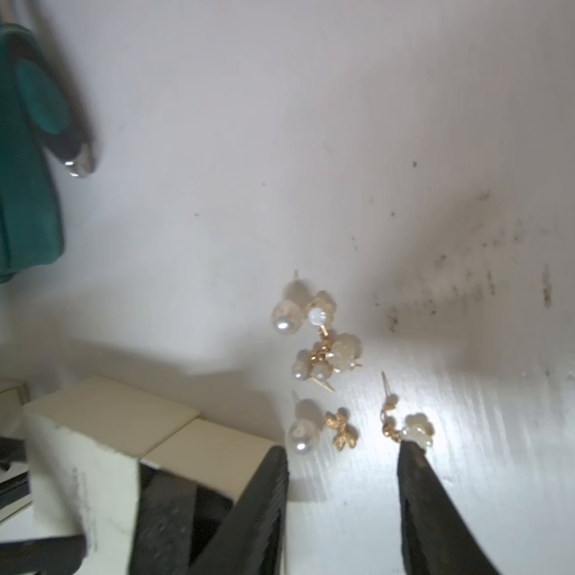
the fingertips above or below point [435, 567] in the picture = Above.
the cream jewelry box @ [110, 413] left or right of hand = Left.
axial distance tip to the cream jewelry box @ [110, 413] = 2 inches.
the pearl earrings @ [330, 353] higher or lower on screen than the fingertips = Higher.
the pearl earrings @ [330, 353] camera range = 5 inches.
